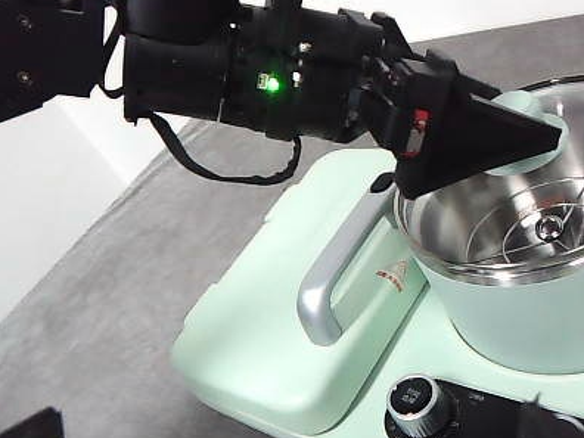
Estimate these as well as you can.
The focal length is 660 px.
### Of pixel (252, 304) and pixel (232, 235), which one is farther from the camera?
pixel (232, 235)

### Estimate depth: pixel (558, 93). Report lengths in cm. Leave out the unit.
40.8

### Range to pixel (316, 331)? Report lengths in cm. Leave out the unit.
43.5

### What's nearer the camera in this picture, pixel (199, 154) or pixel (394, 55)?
pixel (394, 55)

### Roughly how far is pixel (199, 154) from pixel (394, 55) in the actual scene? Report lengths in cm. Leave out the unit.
70.5

